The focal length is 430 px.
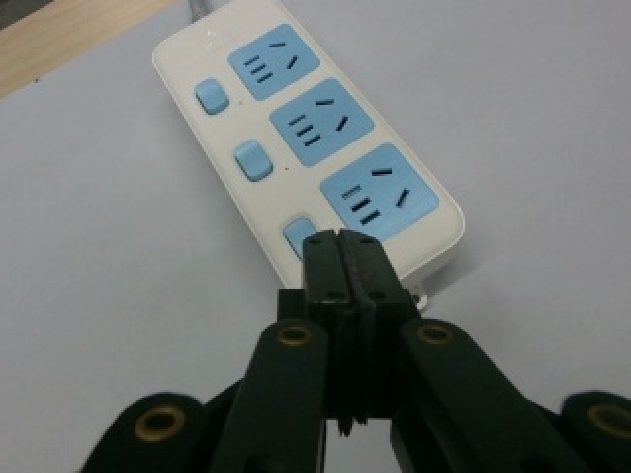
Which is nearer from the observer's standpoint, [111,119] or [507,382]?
[507,382]

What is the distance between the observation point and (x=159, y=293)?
0.638ft

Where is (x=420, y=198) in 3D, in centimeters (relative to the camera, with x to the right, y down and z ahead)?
(3.9, -1.4, 16.2)

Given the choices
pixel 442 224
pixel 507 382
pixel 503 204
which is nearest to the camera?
pixel 507 382

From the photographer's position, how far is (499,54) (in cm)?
21.9

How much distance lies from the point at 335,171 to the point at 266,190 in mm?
29

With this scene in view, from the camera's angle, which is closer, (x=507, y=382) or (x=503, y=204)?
(x=507, y=382)

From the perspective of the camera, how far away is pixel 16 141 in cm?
24.2

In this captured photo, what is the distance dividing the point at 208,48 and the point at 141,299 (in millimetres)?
125

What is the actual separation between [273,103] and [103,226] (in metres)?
0.106

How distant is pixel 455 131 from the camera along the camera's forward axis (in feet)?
0.675

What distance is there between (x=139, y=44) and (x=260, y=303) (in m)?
0.184

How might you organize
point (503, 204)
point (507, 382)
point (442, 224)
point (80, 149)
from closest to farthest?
point (507, 382), point (442, 224), point (503, 204), point (80, 149)

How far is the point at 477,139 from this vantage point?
7.98 inches

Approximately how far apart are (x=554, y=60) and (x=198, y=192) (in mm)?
188

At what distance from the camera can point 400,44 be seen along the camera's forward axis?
0.754 feet

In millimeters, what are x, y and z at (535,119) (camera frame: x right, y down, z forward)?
(103, -55, 203)

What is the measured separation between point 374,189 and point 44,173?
0.185 metres

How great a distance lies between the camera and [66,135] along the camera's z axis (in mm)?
238

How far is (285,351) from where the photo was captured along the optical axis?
0.225 feet

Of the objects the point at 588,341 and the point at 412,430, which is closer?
the point at 412,430

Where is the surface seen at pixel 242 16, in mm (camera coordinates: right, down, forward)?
(-37, -110, 211)

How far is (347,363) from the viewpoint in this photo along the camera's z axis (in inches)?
3.21
